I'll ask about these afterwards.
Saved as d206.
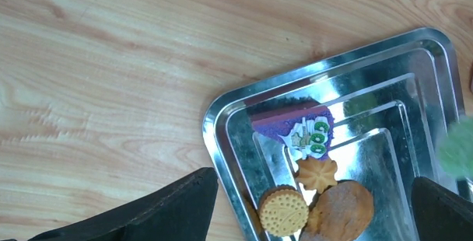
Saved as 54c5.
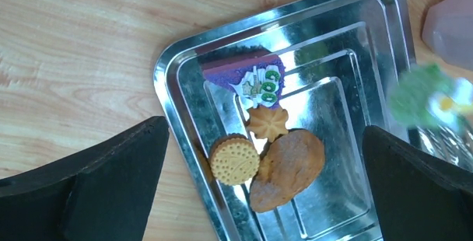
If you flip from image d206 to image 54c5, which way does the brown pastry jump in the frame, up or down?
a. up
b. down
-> a
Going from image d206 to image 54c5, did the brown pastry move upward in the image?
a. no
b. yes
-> b
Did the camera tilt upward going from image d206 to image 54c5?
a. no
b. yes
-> a
